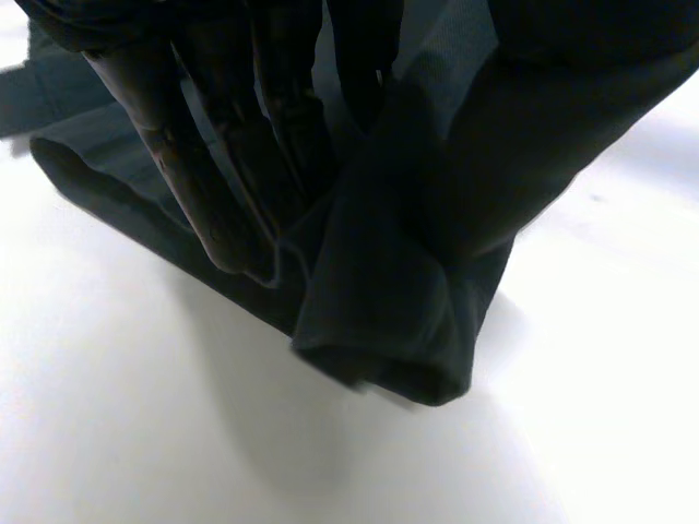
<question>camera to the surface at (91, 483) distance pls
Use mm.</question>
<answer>238 mm.</answer>
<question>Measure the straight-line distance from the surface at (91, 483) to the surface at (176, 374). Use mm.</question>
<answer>71 mm.</answer>
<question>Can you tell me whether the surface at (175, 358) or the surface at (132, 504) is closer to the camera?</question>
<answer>The surface at (132, 504).</answer>
